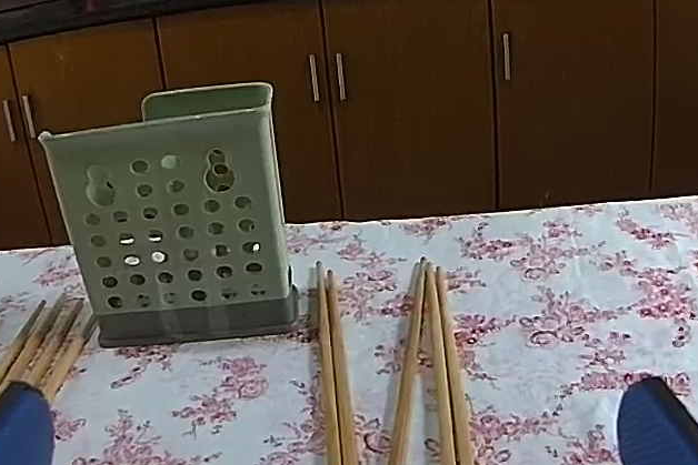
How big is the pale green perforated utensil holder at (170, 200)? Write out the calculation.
Real size ≈ 15.5 cm
Opposite edges: (152, 94), (184, 339)
Apparent size = sqrt((184 - 152)^2 + (339 - 94)^2) = 247 px
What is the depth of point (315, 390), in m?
0.36
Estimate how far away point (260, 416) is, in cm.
34.1
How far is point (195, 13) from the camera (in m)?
1.47
